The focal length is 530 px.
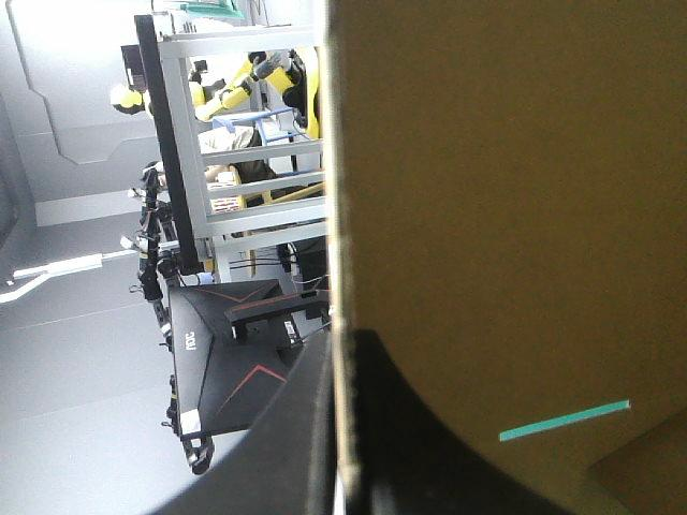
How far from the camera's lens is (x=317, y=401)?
0.281ft

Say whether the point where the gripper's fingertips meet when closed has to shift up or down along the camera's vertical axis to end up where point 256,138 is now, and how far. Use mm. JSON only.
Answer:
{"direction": "up", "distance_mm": 650}

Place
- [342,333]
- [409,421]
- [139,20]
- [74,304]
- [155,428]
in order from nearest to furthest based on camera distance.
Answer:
[409,421] → [342,333] → [139,20] → [155,428] → [74,304]

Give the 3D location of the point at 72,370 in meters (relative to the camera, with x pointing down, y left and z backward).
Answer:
(0.858, 1.636, -3.288)

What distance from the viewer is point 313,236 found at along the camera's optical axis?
7.035 ft

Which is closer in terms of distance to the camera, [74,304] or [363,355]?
[363,355]

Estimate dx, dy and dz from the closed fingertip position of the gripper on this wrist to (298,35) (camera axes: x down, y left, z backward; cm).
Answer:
(-69.1, 13.8, -167.7)

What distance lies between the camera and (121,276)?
412.7cm

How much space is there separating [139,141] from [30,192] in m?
1.044

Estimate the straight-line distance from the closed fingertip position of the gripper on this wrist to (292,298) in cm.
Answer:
150.8

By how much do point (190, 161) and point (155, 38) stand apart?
384 mm

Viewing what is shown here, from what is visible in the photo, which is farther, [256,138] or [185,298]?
[256,138]

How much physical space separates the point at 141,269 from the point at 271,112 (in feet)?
6.445

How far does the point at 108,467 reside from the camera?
8.900 ft

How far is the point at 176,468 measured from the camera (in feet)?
8.855

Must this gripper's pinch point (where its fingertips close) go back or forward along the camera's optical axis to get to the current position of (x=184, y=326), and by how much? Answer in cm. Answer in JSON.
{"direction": "forward", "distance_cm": 151.0}

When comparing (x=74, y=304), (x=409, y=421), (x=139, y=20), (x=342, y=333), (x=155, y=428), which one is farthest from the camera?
(x=74, y=304)

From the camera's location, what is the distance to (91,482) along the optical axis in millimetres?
2638

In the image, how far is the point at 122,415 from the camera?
298.4 centimetres

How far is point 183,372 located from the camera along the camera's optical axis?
1457 millimetres

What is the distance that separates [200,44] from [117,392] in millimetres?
2279

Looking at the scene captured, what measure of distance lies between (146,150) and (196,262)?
342.9cm

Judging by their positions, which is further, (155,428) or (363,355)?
(155,428)

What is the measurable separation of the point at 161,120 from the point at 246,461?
1665mm

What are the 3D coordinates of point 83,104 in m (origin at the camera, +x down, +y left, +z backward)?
(-1.112, 2.246, -4.701)

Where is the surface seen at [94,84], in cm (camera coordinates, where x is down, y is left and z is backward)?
(-128.7, 213.4, -468.3)

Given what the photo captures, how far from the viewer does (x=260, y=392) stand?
1403 mm
